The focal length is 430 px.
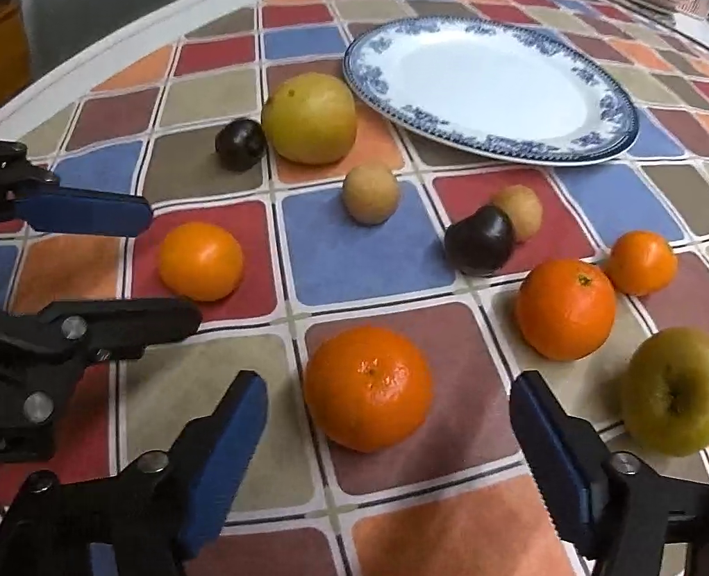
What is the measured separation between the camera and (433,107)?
0.797ft

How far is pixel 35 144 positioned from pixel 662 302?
0.408 m

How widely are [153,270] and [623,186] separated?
0.258m

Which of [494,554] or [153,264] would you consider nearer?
[494,554]

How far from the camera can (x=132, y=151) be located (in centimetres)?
22.8

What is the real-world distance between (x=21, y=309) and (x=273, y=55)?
254 mm

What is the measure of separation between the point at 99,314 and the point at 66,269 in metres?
0.104

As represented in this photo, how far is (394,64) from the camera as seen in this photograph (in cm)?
27.4

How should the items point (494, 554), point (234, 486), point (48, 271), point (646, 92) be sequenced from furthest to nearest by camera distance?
point (646, 92) > point (48, 271) > point (494, 554) > point (234, 486)

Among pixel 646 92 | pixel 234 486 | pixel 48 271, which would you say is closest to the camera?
pixel 234 486

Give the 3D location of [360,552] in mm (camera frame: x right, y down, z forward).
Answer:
(0, 84, 117)

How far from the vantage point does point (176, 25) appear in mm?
352

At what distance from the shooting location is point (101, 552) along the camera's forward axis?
0.111 meters

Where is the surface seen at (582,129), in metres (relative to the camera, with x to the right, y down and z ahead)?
(0.147, -0.102, 0.235)

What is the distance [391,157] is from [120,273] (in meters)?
0.149

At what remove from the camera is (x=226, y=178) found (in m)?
0.212

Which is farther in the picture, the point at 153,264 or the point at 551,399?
the point at 153,264

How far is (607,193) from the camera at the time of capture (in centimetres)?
21.0

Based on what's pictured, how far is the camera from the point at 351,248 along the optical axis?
0.608 feet

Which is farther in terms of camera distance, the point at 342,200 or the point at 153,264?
the point at 342,200

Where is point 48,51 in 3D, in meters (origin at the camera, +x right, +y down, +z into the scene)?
(-0.568, -0.410, 0.540)

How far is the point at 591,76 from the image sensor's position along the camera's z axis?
27.3 cm

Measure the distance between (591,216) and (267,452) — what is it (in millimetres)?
190
